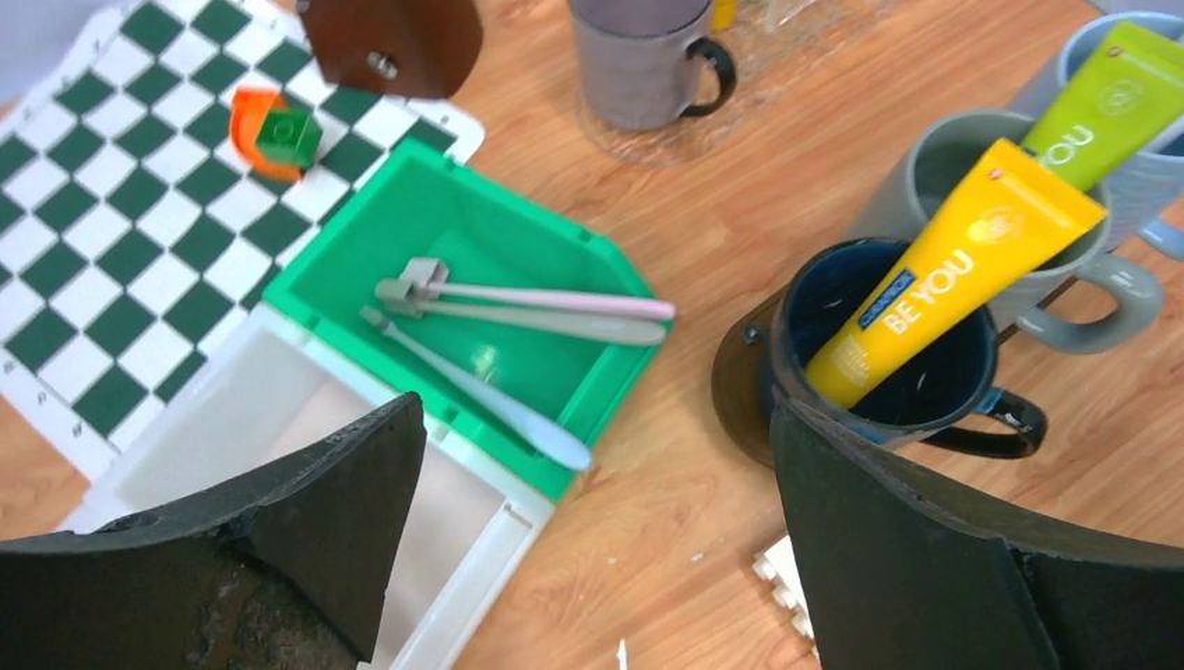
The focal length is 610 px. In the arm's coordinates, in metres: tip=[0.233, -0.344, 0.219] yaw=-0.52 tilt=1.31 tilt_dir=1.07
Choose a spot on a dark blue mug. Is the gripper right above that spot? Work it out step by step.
Dark blue mug: pixel (938, 390)
Where the gripper would land: (618, 519)
Gap right in the image ≈ 0.145 m
Gap up in the image ≈ 0.046 m
Image right, in the arm's axes = (cos(yaw), sin(yaw)) = (cos(-0.52), sin(-0.52)) = (0.868, -0.497)
Image up, in the arm's axes = (-sin(yaw), cos(yaw)) = (0.497, 0.868)
Move = gap right × image right + gap up × image up = 0.145 × (0.868, -0.497) + 0.046 × (0.497, 0.868) = (0.149, -0.032) m
Target = tip + move = (0.233, -0.344) + (0.149, -0.032) = (0.382, -0.376) m
Length of the move = √(0.149² + (-0.032)²) = 0.152 m
Lined up (within 0.02 m)? 0.152 ≥ 0.02, so no
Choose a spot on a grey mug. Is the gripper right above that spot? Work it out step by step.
Grey mug: pixel (642, 42)
Where the gripper would land: (618, 519)
Gap right in the image ≈ 0.016 m
Gap up in the image ≈ 0.251 m
Image right, in the arm's axes = (cos(yaw), sin(yaw)) = (cos(-0.52), sin(-0.52)) = (0.868, -0.497)
Image up, in the arm's axes = (-sin(yaw), cos(yaw)) = (0.497, 0.868)
Move = gap right × image right + gap up × image up = 0.016 × (0.868, -0.497) + 0.251 × (0.497, 0.868) = (0.139, 0.210) m
Target = tip + move = (0.233, -0.344) + (0.139, 0.210) = (0.372, -0.134) m
Length of the move = √(0.139² + 0.210²) = 0.252 m
Lined up (within 0.02 m)? 0.252 ≥ 0.02, so no
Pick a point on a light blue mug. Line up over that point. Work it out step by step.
Light blue mug: pixel (1145, 182)
Where the gripper would land: (618, 519)
Gap right in the image ≈ 0.254 m
Gap up in the image ≈ 0.143 m
Image right, in the arm's axes = (cos(yaw), sin(yaw)) = (cos(-0.52), sin(-0.52)) = (0.868, -0.497)
Image up, in the arm's axes = (-sin(yaw), cos(yaw)) = (0.497, 0.868)
Move = gap right × image right + gap up × image up = 0.254 × (0.868, -0.497) + 0.143 × (0.497, 0.868) = (0.292, -0.002) m
Target = tip + move = (0.233, -0.344) + (0.292, -0.002) = (0.525, -0.346) m
Length of the move = √(0.292² + (-0.002)²) = 0.292 m
Lined up before the move (within 0.02 m)? 0.292 ≥ 0.02, so no
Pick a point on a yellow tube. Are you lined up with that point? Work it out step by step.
Yellow tube: pixel (1012, 215)
Where the gripper would land: (618, 519)
Gap right in the image ≈ 0.155 m
Gap up in the image ≈ 0.095 m
Image right, in the arm's axes = (cos(yaw), sin(yaw)) = (cos(-0.52), sin(-0.52)) = (0.868, -0.497)
Image up, in the arm's axes = (-sin(yaw), cos(yaw)) = (0.497, 0.868)
Move = gap right × image right + gap up × image up = 0.155 × (0.868, -0.497) + 0.095 × (0.497, 0.868) = (0.182, 0.005) m
Target = tip + move = (0.233, -0.344) + (0.182, 0.005) = (0.415, -0.339) m
Length of the move = √(0.182² + 0.005²) = 0.182 m
Lined up (within 0.02 m)? 0.182 ≥ 0.02, so no
